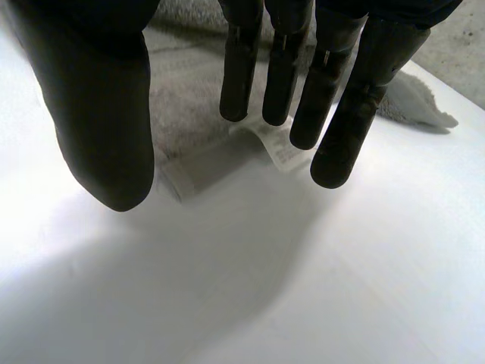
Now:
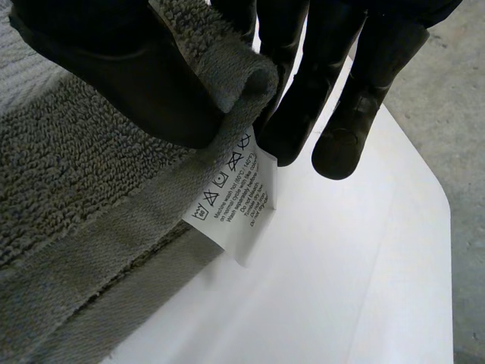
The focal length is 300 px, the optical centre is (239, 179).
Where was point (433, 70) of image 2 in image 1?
out of view
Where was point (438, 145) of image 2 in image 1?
out of view
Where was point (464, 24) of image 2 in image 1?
out of view
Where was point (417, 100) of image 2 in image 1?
out of view
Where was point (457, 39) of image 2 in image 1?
out of view
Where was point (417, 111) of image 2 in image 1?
out of view
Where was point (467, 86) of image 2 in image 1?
out of view
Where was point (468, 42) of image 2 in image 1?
out of view
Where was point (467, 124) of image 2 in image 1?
out of view
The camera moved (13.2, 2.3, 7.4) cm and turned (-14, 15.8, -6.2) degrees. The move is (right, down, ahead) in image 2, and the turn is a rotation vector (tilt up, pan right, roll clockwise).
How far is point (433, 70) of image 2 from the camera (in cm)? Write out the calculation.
In image 1: out of view, so can't triangulate
Depth by eye ~ 45.3 cm
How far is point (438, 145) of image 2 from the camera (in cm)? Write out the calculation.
In image 1: out of view, so can't triangulate
Depth by eye ~ 49.5 cm
